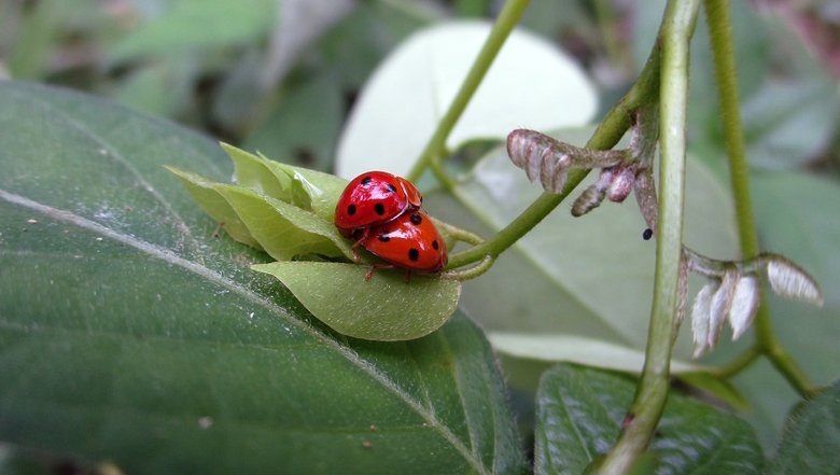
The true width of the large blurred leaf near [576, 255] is 1.1 inches.
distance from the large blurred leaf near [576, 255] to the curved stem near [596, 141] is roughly 1.3 inches
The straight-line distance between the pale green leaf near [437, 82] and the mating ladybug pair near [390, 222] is 1.7 inches.
